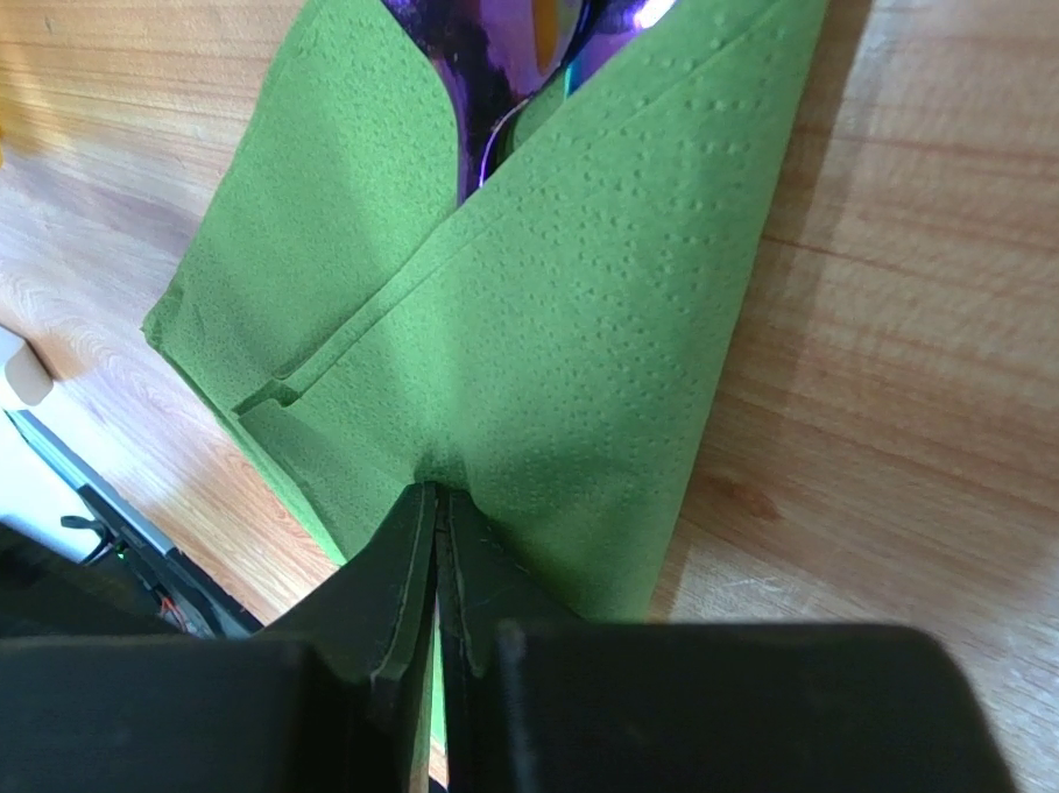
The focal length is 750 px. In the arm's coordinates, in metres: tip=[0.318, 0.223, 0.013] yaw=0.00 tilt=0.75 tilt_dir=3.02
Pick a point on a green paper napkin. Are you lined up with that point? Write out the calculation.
Green paper napkin: pixel (411, 339)
Spot straight below the gripper: (451, 491)
Gap right in the picture: about -0.003 m
Gap up in the picture: about 0.040 m
Picture right, in the arm's axes = (cos(yaw), sin(yaw)) = (cos(0.00), sin(0.00)) = (1.000, 0.000)
Picture up, in the arm's axes = (-sin(yaw), cos(yaw)) = (0.000, 1.000)
Move = gap right * picture right + gap up * picture up = -0.003 * (1.000, 0.000) + 0.040 * (0.000, 1.000) = (-0.003, 0.040) m
New position = tip + move = (0.318, 0.223) + (-0.003, 0.040) = (0.315, 0.263) m
Length of the move = sqrt((-0.003)^2 + 0.040^2) = 0.040 m
Lined up (within 0.02 m)? 0.040 >= 0.02, so no
